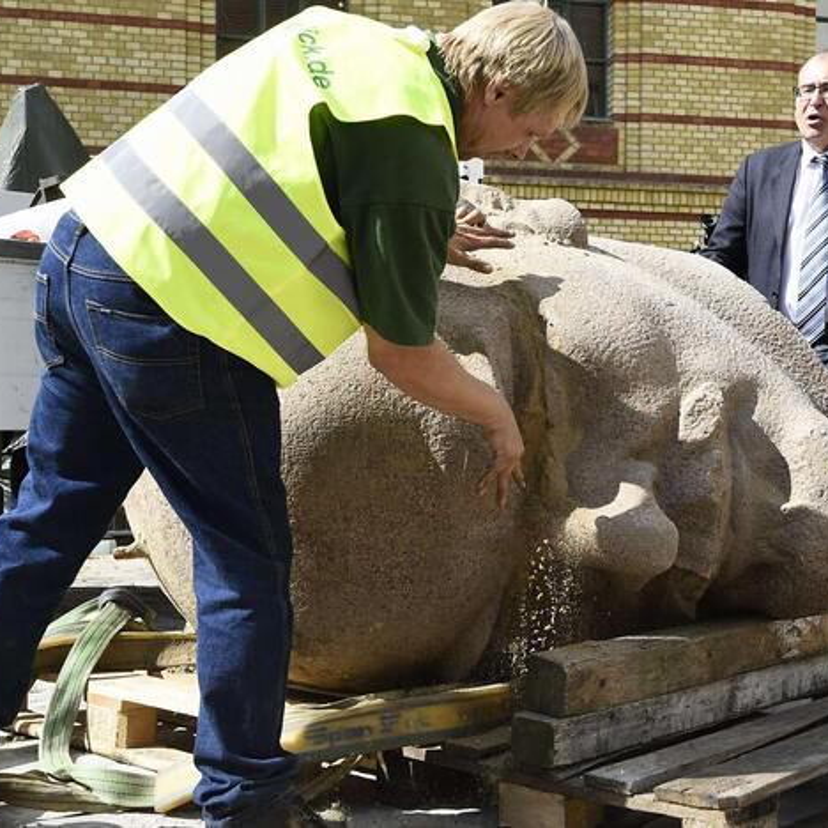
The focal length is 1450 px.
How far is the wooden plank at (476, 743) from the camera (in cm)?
300.6
